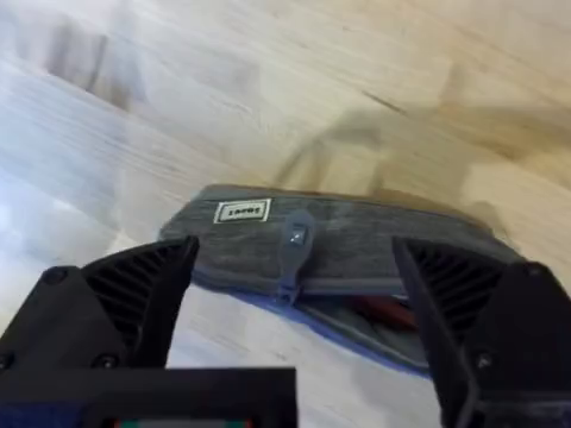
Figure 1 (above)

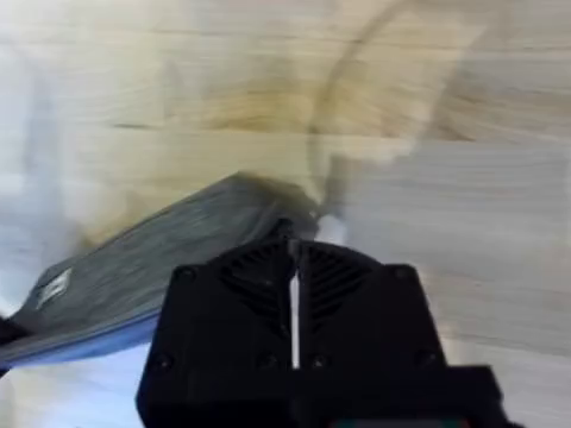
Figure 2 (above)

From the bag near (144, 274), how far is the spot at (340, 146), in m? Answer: 0.151 m.
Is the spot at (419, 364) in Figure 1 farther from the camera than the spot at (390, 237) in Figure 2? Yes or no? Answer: No.
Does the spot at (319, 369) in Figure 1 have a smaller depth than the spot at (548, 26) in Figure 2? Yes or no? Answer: No.
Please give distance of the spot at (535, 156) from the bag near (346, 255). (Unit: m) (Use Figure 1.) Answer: 0.159 m.
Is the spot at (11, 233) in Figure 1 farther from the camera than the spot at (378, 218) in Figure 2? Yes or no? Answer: Yes.
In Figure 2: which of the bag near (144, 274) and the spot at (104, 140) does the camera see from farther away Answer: The spot at (104, 140).
